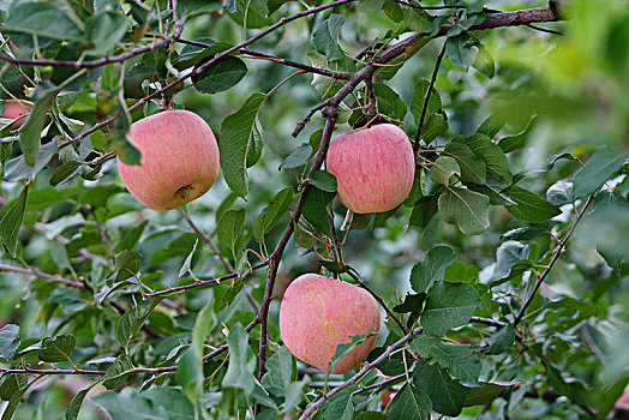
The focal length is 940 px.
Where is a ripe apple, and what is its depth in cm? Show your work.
Position in the image: (171, 160)
Edges: (145, 205), (196, 114)
Span in pixels = sqrt((196 - 145)**2 + (205 - 114)**2) = 104 px
Actual span ~ 8.0 cm
Depth = focal length * actual span / span in pixels = 940 * 8.0 / 104 = 72.3 cm
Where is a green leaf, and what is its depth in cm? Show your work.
Position in the image: (240, 143)
Edges: (232, 190), (251, 95)
Span in pixels = sqrt((251 - 232)**2 + (190 - 95)**2) = 97 px
Actual span ~ 7.8 cm
Depth = focal length * actual span / span in pixels = 940 * 7.8 / 97 = 75.6 cm
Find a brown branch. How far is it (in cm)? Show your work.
Position in the image: (553, 261)
Edges: (514, 325), (594, 193)
Span in pixels = sqrt((594 - 514)**2 + (325 - 193)**2) = 154 px
Actual span ~ 13.7 cm
Depth = focal length * actual span / span in pixels = 940 * 13.7 / 154 = 83.6 cm
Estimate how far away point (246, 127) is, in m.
0.758
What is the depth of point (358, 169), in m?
0.740
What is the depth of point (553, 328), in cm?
98.2
